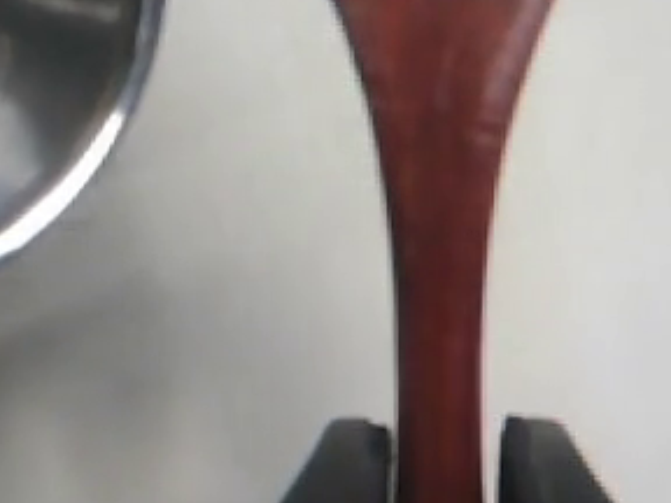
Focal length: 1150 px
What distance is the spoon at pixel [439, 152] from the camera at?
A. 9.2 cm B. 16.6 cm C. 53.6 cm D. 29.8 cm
A

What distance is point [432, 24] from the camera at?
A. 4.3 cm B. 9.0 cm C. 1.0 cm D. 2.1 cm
B

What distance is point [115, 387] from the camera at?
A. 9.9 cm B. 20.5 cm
B

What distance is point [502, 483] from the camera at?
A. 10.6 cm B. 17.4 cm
A

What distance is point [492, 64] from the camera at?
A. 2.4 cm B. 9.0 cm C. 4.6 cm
B

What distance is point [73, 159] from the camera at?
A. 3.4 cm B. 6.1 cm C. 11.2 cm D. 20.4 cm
C

